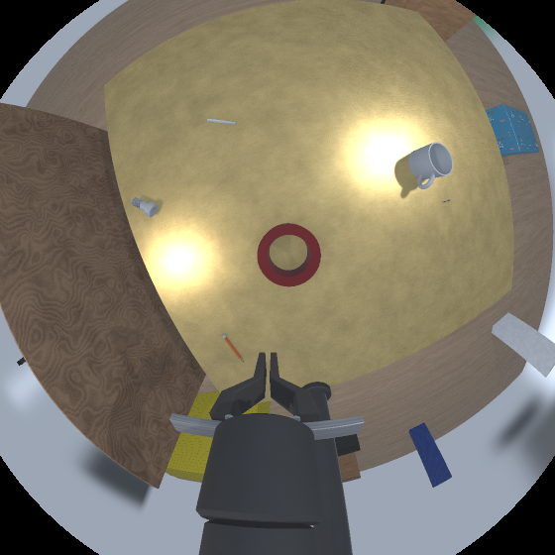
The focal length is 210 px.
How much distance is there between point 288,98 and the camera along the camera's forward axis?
1.015ft

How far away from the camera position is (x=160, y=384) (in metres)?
0.515

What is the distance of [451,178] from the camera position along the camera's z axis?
0.336 meters

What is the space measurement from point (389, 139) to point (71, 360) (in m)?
0.854

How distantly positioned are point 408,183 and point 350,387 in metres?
1.832

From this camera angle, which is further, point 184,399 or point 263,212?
point 184,399

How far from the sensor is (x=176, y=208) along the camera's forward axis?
38.3cm

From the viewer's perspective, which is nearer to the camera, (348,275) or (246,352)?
(348,275)

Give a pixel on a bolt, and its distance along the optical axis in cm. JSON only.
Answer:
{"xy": [146, 207], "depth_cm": 35.3}

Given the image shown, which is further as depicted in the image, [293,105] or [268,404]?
[268,404]

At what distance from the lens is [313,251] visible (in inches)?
14.01

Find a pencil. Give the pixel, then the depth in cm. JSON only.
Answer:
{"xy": [232, 347], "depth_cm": 46.7}

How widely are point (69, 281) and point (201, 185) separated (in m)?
0.412

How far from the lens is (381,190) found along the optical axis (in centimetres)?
36.2

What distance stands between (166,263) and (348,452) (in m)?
2.645

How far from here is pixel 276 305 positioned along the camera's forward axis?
0.441m

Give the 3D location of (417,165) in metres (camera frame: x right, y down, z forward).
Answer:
(0.290, -0.232, 0.309)

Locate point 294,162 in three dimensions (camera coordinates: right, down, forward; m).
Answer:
(0.034, -0.223, 0.353)

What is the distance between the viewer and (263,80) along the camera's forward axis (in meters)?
0.295

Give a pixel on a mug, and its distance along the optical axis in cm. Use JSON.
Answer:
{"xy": [425, 166], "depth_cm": 29.0}
